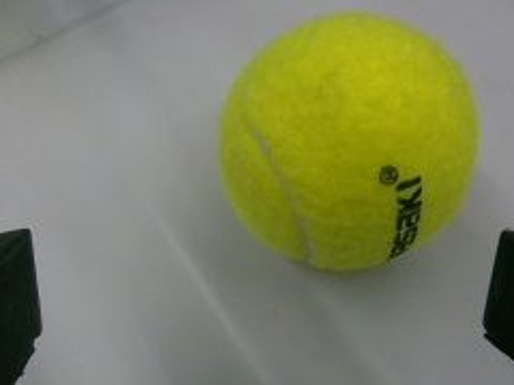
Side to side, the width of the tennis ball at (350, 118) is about 0.058 m.
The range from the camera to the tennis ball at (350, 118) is 0.094 m.
